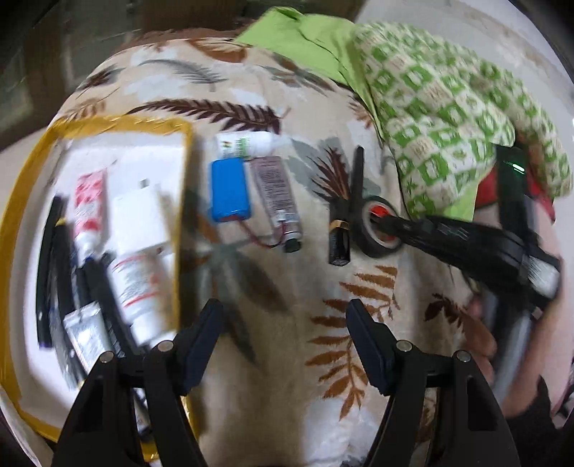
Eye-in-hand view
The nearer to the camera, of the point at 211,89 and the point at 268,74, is the point at 211,89.
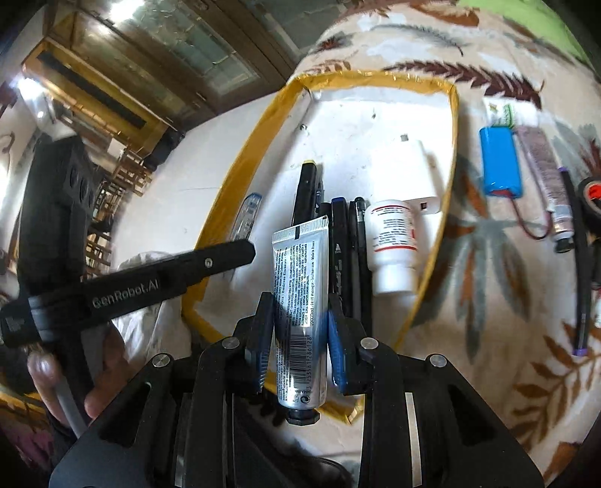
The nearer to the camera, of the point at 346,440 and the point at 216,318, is the point at 346,440.
